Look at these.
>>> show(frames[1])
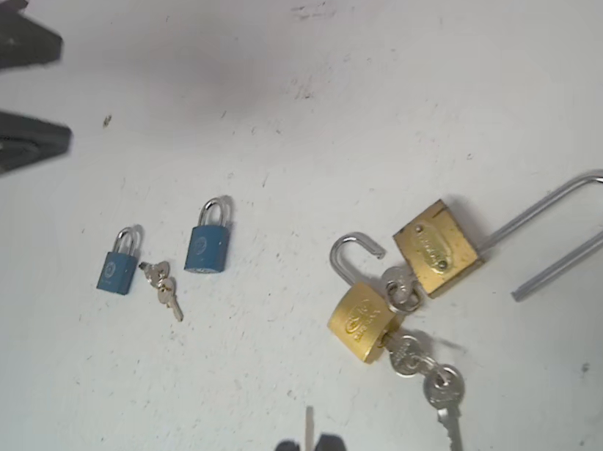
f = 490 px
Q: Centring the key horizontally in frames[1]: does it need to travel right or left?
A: left
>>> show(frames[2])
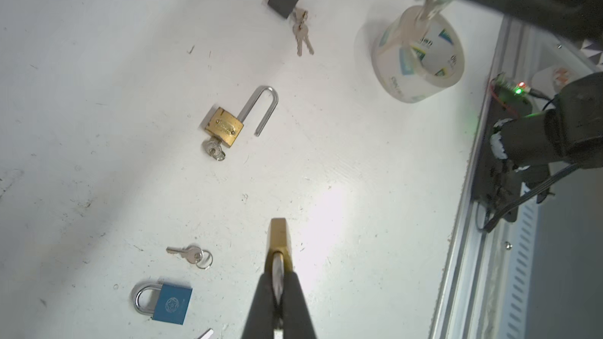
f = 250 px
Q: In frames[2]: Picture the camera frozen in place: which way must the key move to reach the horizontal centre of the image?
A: right
